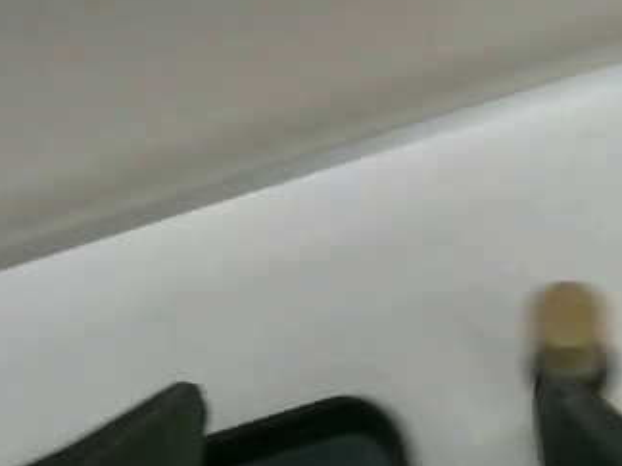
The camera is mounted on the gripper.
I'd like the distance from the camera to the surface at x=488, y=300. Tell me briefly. Looking through the camera, the surface at x=488, y=300 is about 44.4 cm away.
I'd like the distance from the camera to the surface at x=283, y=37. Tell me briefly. Looking through the camera, the surface at x=283, y=37 is about 48.0 cm away.
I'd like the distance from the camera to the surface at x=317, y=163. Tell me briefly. Looking through the camera, the surface at x=317, y=163 is about 55.0 cm away.
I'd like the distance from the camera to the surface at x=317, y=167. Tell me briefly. Looking through the camera, the surface at x=317, y=167 is about 54.8 cm away.
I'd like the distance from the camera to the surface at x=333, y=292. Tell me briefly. Looking through the camera, the surface at x=333, y=292 is about 48.4 cm away.
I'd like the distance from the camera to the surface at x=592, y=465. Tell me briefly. Looking through the camera, the surface at x=592, y=465 is about 10.1 cm away.
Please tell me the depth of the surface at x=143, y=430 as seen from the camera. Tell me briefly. The distance from the camera to the surface at x=143, y=430 is 11.4 cm.
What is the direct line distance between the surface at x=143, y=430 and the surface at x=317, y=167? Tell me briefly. The surface at x=143, y=430 and the surface at x=317, y=167 are 44.1 cm apart.
